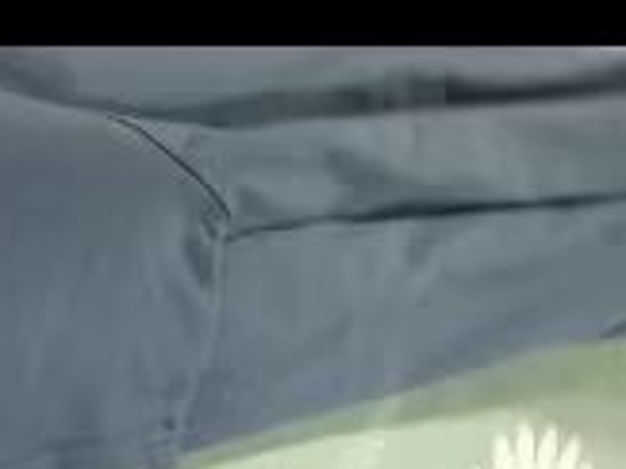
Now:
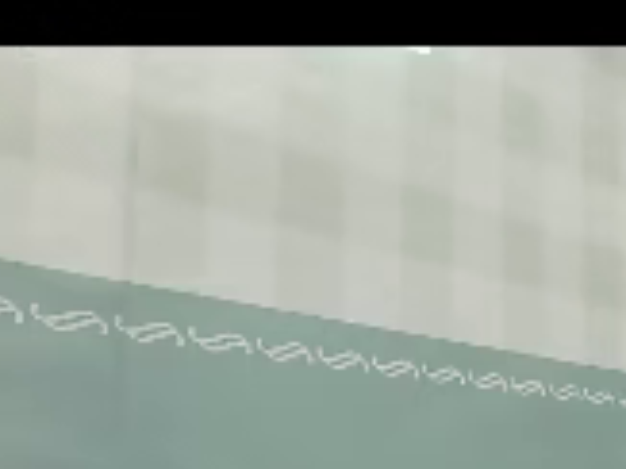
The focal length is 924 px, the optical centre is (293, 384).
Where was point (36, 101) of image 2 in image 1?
out of view
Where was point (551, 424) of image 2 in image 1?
[577, 346]
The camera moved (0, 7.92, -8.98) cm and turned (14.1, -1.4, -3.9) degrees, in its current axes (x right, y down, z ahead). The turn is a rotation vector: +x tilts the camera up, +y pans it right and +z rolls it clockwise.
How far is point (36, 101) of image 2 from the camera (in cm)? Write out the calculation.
Match in image 1: out of view, so can't triangulate
Depth by eye ≈ 34.9 cm
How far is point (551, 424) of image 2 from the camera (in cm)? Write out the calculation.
Match in image 1: (577, 346)
Lens distortion: small
Without the rotation = (577, 346) rotated by (-14.1, 1.4, 3.9) degrees = (603, 598)
Shift in y = 598 − 424 = 174 px
Pixels from centre = 598 − 384 = 214 px
Depth = (focal length × move down − pixels from centre × move ahead) / shift = (924 × 7.92 − 214 × (-8.98)) / 174 = (7318.08 − (-1921.72)) / 174 = 9239.8 / 174 = 53.1 cm
